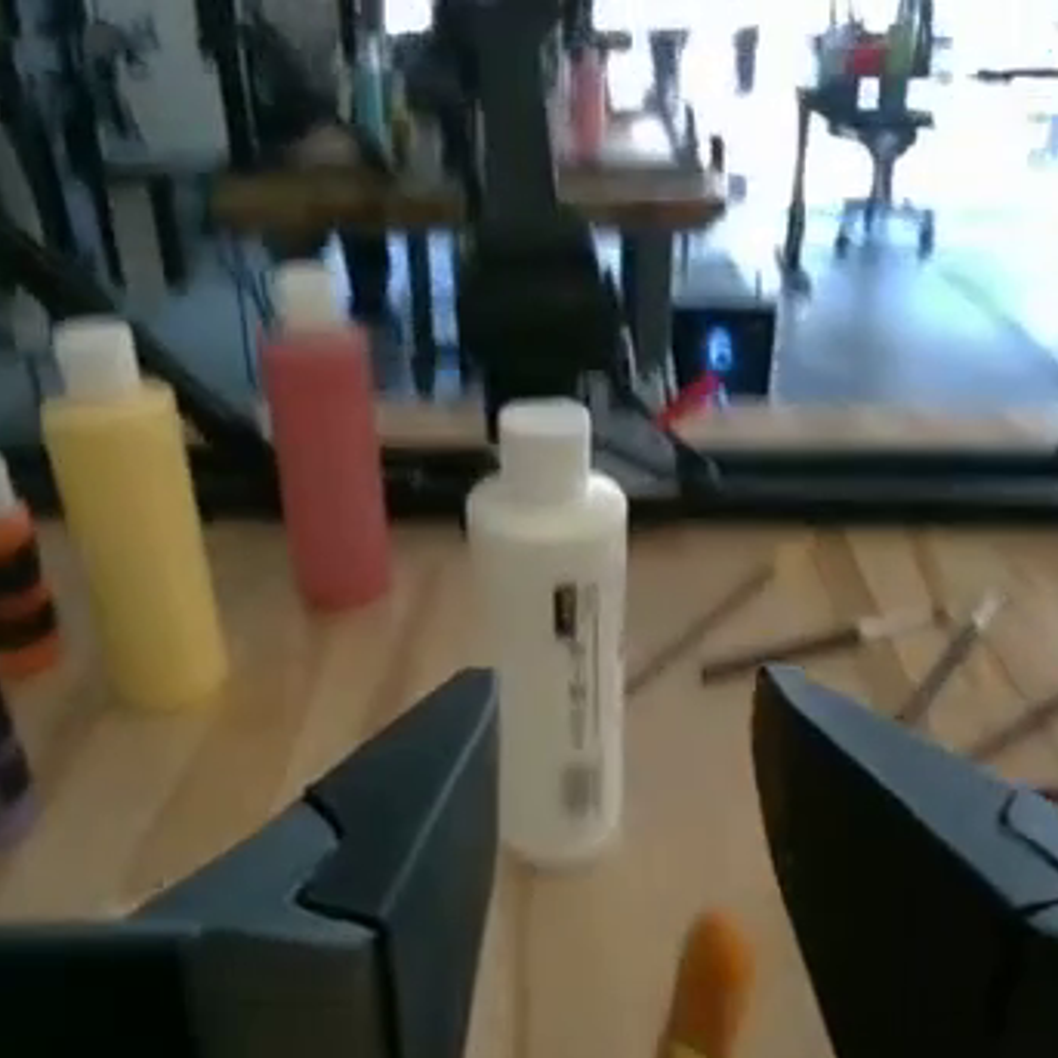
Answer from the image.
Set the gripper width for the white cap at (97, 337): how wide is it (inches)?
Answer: Approx. 1.1 inches
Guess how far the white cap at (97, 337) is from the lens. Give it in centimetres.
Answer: Approx. 37.4 centimetres
